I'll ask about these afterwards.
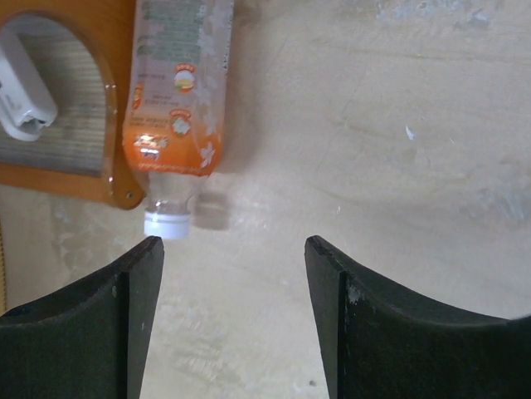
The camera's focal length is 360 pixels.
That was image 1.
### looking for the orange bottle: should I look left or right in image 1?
left

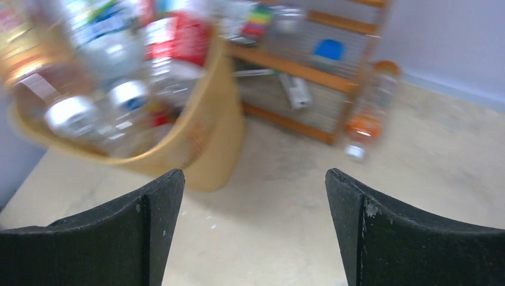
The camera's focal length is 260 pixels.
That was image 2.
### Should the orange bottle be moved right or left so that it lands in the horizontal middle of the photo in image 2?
left

